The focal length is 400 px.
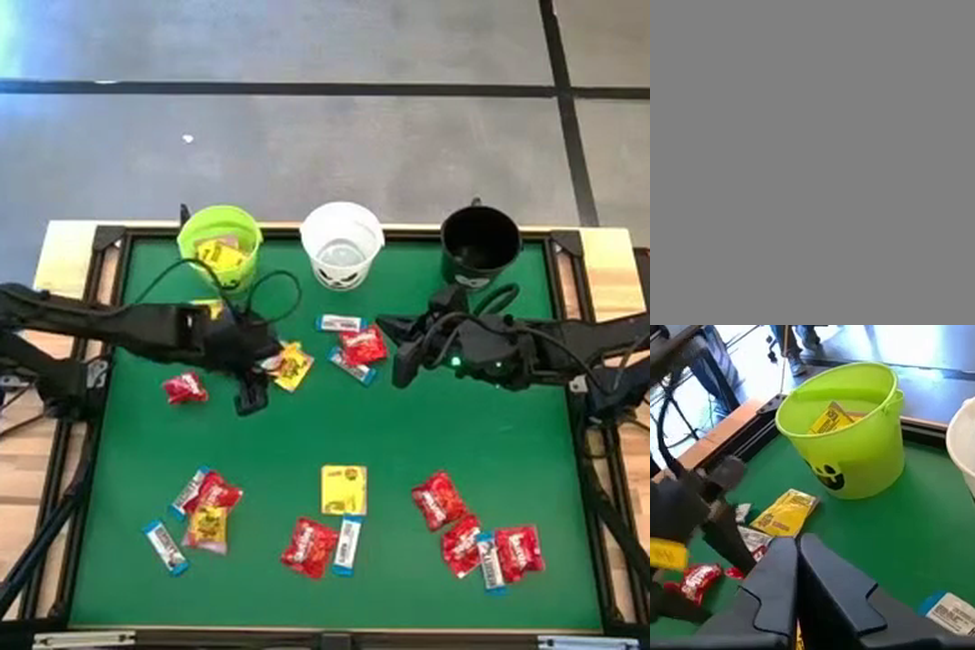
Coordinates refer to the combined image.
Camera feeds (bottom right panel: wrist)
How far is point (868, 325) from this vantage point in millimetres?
3225

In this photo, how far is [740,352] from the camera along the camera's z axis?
11.580 ft

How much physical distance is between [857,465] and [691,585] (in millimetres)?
239

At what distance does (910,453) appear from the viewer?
54.0 centimetres

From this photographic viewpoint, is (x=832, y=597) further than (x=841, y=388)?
No

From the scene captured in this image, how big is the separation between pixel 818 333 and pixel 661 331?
2.764 metres

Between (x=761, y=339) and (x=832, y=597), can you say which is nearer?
(x=832, y=597)

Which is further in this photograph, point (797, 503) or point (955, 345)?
point (955, 345)

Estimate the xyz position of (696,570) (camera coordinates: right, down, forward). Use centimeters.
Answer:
(-14.4, 10.3, 49.0)

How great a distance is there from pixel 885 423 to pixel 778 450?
260 mm

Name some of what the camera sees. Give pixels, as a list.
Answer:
- lime green bucket [843,426]

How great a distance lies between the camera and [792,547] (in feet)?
0.308

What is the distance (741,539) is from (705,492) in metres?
0.050

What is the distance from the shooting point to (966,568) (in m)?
0.394

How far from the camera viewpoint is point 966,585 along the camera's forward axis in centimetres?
38.1

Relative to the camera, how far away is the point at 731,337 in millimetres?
3437

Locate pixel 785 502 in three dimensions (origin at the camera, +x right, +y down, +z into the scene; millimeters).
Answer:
(-38, 20, 542)

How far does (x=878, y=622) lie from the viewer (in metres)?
0.063
